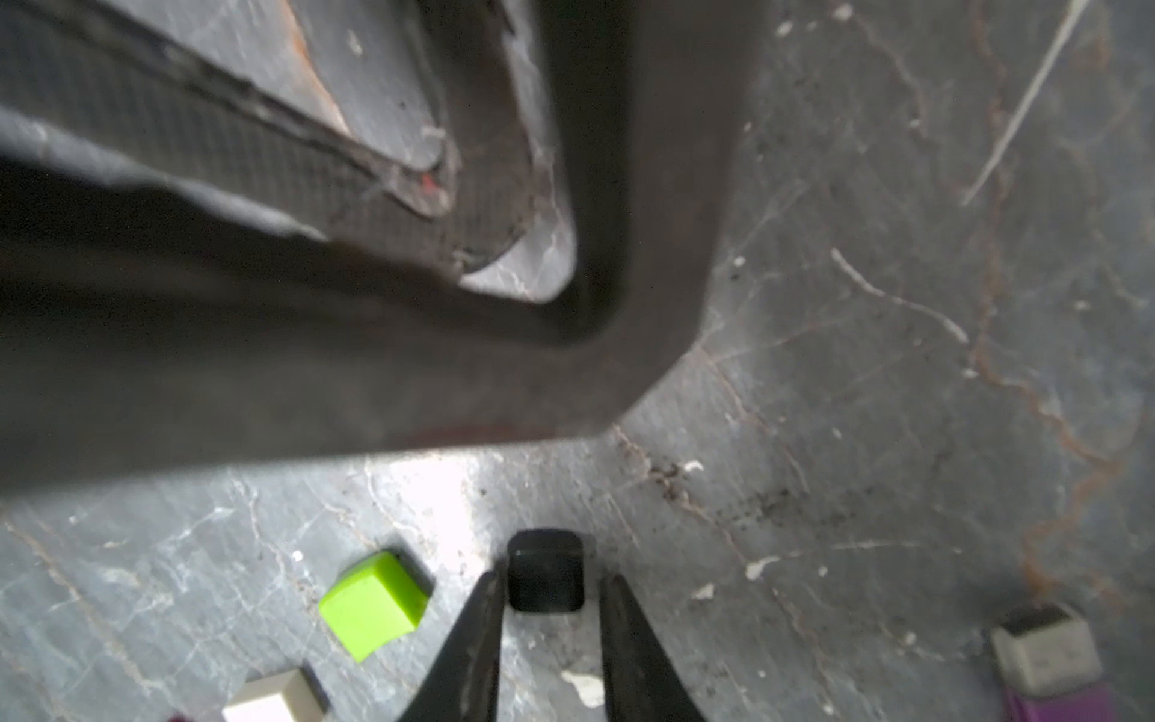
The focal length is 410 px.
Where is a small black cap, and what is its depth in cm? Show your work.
Pixel: (547, 573)
Edge pixels: (507, 571), (582, 570)
Span in the image = sqrt((582 - 507)^2 + (571 - 570)^2) = 75 px
Physical span: about 1.7 cm
Depth = focal length * physical span / span in the image = 410 * 1.7 / 75 = 9.3 cm
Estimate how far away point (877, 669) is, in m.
0.097
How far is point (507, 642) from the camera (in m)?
0.101
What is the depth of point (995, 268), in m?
0.077
